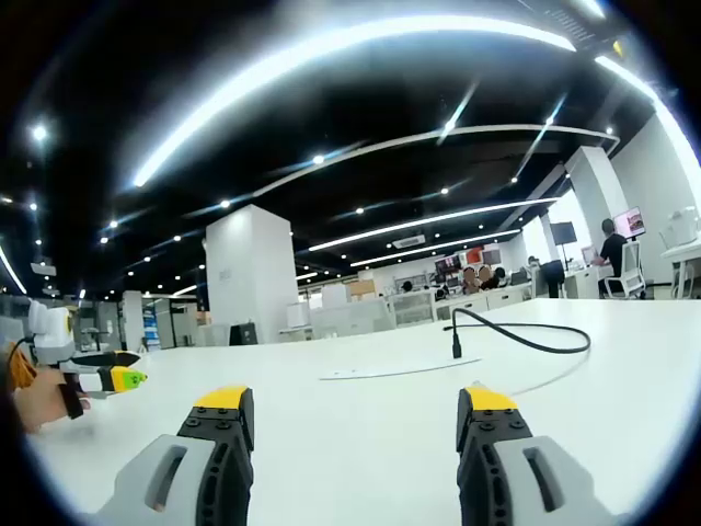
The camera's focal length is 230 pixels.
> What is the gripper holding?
Nothing, its jaws are open.
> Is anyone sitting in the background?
Yes, on the right.
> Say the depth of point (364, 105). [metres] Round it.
2.1 metres
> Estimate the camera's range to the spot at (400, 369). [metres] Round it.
0.4 metres
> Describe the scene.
A wide-angle view looks across a white tabletop in a large open office with a black ceiling and bright strip lights. Two open gripper jaws with yellow tips are in the foreground, a black cable lies on the table, and a hand is by another yellow-tipped device at the left. White pillars, workstations and a person seated near a monitor are in the background.
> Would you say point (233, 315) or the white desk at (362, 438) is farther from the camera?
point (233, 315)
